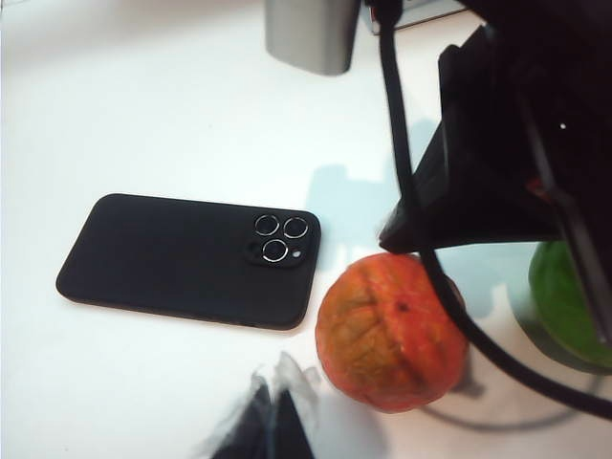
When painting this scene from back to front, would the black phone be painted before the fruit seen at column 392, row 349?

yes

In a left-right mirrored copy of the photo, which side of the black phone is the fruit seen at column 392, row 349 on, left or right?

left

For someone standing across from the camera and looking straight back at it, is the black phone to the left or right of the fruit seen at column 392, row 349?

right

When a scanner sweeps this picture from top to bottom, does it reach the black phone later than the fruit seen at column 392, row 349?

no

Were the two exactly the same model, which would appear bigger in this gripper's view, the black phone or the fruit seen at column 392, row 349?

the fruit

